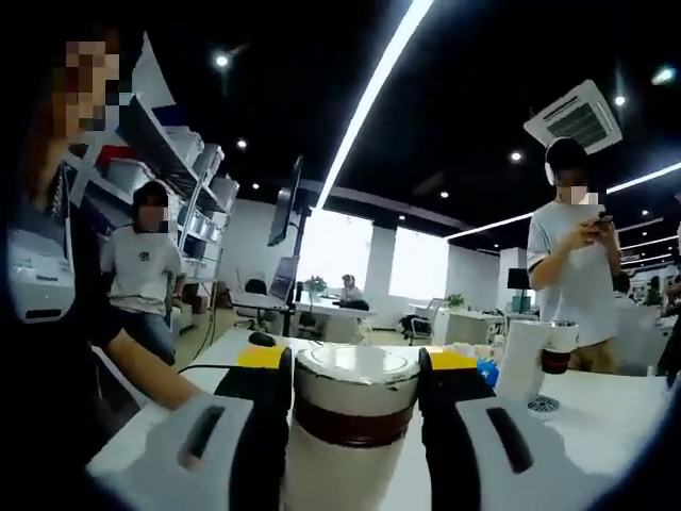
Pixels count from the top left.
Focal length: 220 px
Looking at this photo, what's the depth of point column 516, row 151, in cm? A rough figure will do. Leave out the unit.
222
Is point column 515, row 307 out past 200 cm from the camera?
Yes
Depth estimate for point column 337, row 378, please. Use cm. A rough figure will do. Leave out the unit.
7
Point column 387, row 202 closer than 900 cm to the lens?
Yes
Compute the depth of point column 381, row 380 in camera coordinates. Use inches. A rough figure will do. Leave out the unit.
3
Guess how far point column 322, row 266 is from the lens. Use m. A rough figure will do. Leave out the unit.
4.58
